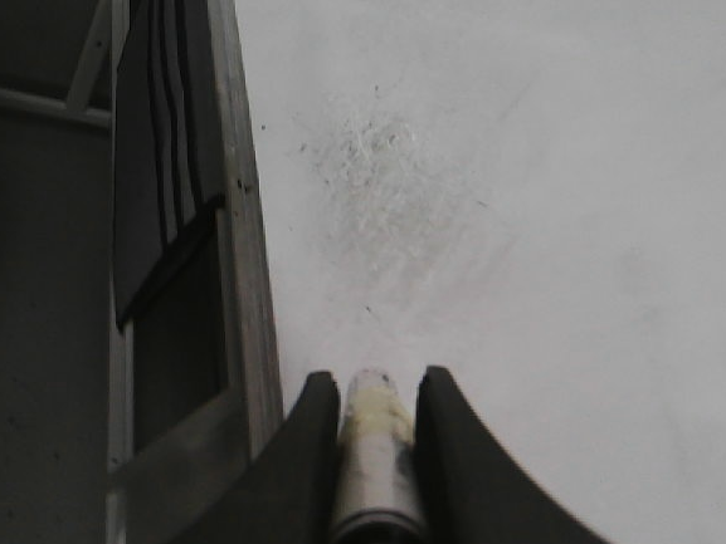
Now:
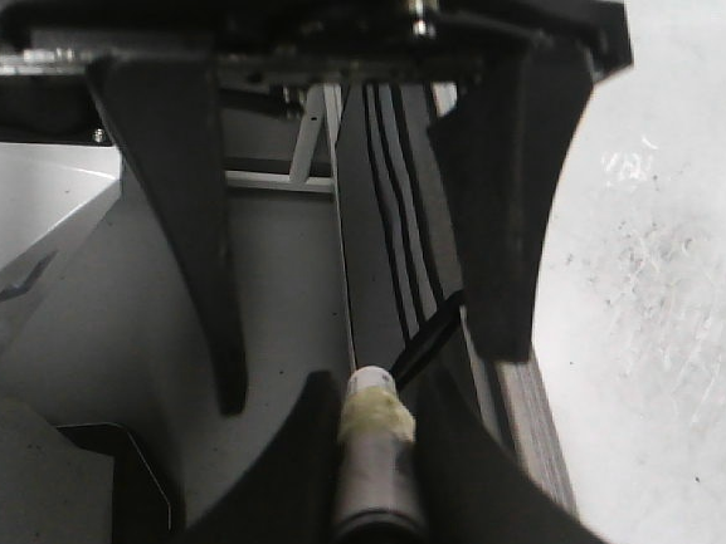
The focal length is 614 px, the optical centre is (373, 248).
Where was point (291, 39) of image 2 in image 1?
moved
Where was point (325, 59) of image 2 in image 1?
moved
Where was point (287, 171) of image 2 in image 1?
[66, 95]
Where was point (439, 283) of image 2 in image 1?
[200, 190]
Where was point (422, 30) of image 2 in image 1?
moved
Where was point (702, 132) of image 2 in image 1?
[415, 55]
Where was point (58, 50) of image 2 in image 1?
out of view
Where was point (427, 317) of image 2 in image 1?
[185, 221]
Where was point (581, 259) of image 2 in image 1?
[312, 148]
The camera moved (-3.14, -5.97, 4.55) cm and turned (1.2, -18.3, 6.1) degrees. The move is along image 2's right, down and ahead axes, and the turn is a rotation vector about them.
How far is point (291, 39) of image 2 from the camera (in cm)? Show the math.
Match in image 1: it moved, so can't triangulate
Depth by eye ≈ 12.6 cm
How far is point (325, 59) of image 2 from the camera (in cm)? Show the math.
Match in image 1: it moved, so can't triangulate
Depth by eye ≈ 13.2 cm
